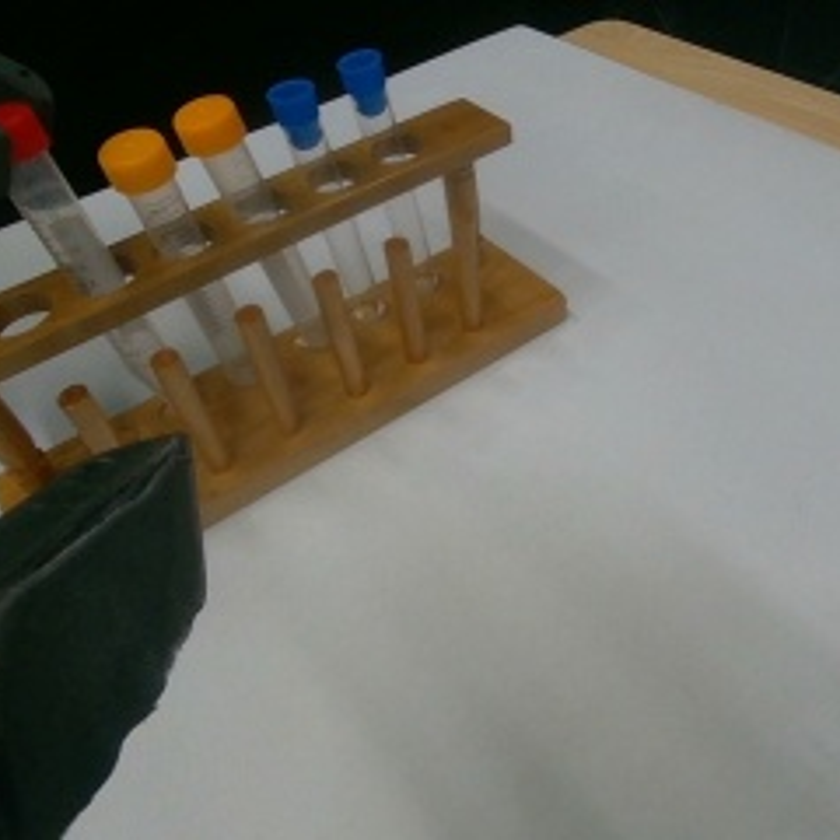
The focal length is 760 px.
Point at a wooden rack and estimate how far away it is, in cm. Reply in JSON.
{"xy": [330, 393], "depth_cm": 31.3}
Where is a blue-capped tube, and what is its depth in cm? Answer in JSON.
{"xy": [362, 64], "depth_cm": 27.9}
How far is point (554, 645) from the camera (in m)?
0.245
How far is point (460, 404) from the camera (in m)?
0.323
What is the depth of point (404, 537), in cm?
27.9
